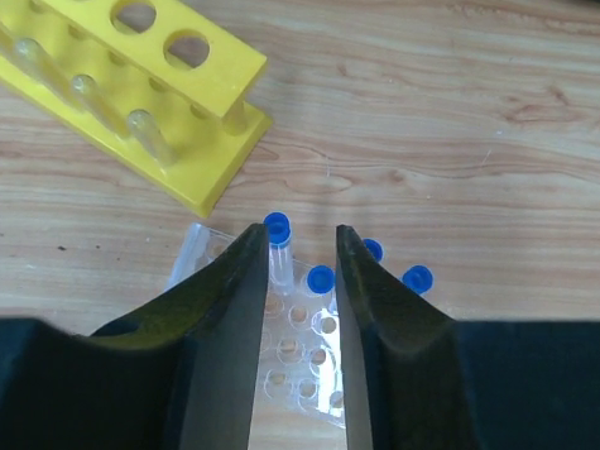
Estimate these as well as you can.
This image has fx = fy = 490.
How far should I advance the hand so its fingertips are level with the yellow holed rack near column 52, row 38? 7.3 inches
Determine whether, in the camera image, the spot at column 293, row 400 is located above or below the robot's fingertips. below
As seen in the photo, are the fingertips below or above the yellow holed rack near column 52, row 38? below
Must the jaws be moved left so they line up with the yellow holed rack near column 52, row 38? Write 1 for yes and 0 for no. 1
